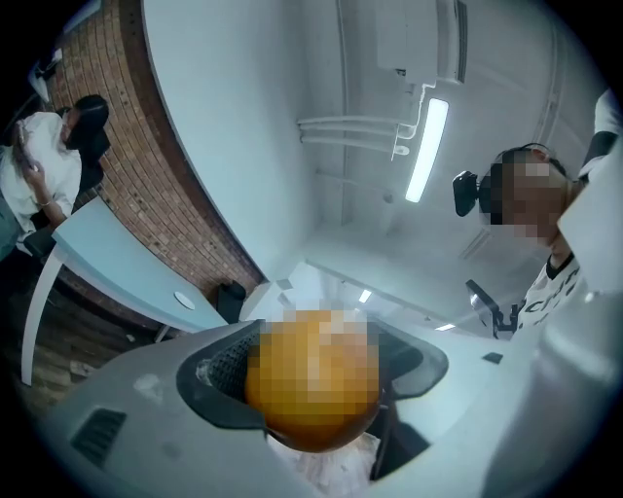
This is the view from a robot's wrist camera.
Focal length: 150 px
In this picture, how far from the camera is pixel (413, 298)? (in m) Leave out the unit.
1.90
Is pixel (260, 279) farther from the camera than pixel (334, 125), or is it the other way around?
pixel (260, 279)
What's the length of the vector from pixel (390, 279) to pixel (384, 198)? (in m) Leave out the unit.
1.22
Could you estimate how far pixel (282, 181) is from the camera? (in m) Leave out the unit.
1.72
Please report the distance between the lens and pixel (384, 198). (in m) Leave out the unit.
1.79
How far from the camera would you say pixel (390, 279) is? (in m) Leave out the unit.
2.13
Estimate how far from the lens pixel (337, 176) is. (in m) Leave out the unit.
2.13
